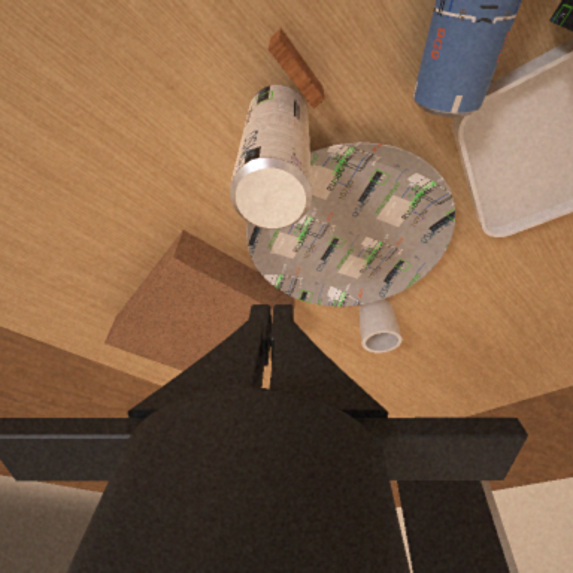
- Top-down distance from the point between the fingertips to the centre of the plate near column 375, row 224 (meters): 0.161 m
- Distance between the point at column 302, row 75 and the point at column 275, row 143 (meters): 0.083 m
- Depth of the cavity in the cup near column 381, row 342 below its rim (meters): 0.057 m
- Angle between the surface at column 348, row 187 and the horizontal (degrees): 0 deg
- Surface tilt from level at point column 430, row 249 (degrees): 32 deg
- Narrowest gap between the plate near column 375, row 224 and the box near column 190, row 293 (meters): 0.006 m
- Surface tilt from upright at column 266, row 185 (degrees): 90 deg
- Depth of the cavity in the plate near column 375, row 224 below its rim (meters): 0.015 m
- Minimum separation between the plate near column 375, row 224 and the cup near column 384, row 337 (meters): 0.012 m
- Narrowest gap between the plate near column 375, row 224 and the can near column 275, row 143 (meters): 0.009 m
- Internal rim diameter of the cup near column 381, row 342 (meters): 0.044 m
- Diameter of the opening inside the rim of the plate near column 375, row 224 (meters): 0.229 m
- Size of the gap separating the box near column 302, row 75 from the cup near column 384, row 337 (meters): 0.283 m
